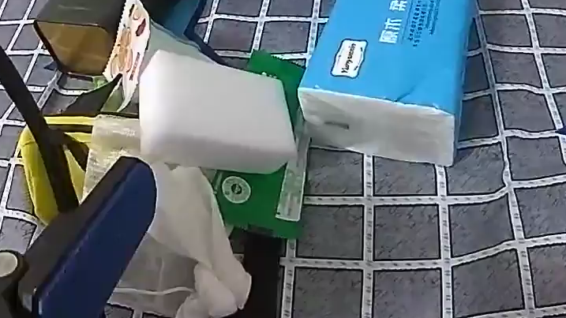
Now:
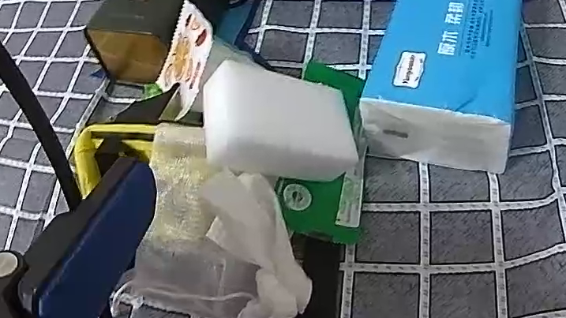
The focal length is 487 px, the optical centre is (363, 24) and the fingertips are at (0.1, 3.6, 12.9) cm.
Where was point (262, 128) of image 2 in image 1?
[198, 119]
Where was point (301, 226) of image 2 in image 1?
[240, 220]
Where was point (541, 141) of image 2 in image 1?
[493, 133]
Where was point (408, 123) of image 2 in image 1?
[349, 114]
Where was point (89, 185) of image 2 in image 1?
[36, 178]
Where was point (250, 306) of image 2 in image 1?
[189, 301]
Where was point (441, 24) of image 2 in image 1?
[385, 11]
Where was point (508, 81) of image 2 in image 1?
[454, 70]
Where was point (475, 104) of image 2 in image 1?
[416, 94]
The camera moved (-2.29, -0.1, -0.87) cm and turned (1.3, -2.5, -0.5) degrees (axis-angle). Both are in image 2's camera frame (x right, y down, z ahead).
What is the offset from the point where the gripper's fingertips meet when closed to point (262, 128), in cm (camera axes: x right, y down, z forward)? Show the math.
Match in image 1: (198, 119)
Lens distortion: too large to triangulate
Estimated depth ≈ 23.8 cm
Right of the camera = (x - centre x) × depth / focal length = (262 - 363) × 23.8 / 487 = -4.9 cm
Down from the camera = (y - centre y) × depth / focal length = (128 - 24) × 23.8 / 487 = 5.1 cm
From the fingertips = (right, down, depth) - fingertips = (-4.9, 5.1, 23.8) - (0.1, 3.6, 12.9) = (-5.0, 1.5, 10.9) cm
If I closed now, would that point be between the fingertips? no
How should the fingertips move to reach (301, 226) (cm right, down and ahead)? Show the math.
Match in image 1: (240, 220)
Lens distortion: too large to triangulate
Estimated depth ≈ 25.4 cm
Right of the camera ≈ -3.5 cm
Down from the camera ≈ 11.3 cm
From the fingertips = (right, down, depth) - fingertips = (-3.5, 11.3, 25.4) - (0.1, 3.6, 12.9) = (-3.6, 7.7, 12.5) cm
If I closed now, would that point be between the fingertips? no
